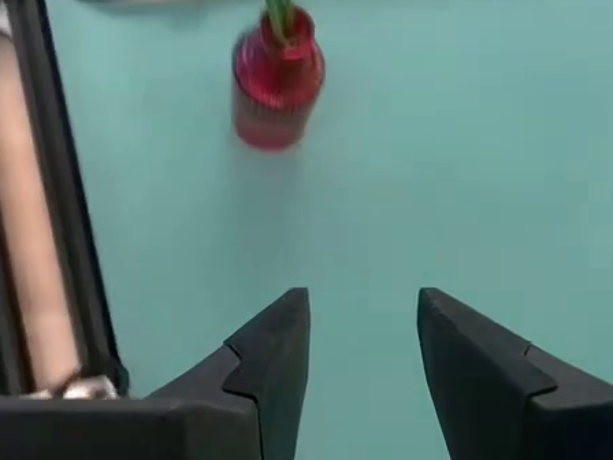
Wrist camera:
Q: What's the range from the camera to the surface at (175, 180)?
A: Approximately 335 mm
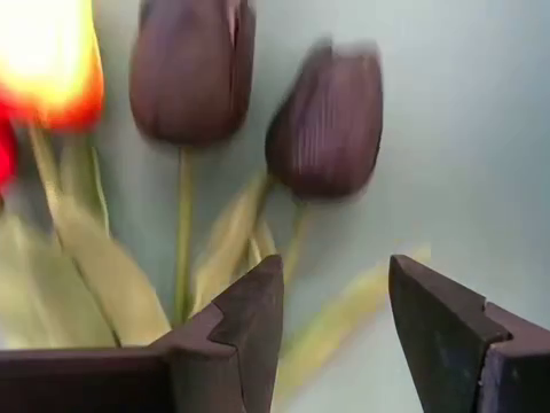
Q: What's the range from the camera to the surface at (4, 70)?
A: Approximately 93 mm
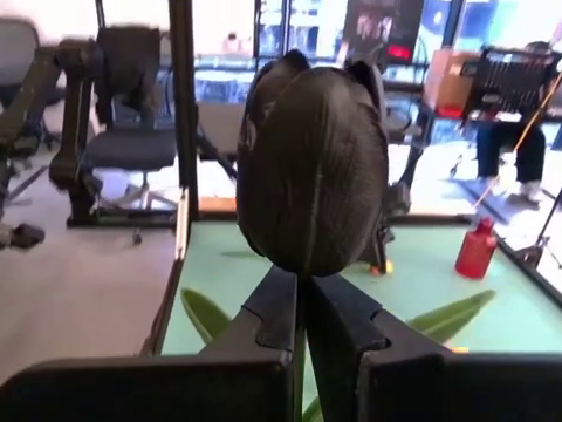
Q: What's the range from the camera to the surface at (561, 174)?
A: Approximately 3455 mm
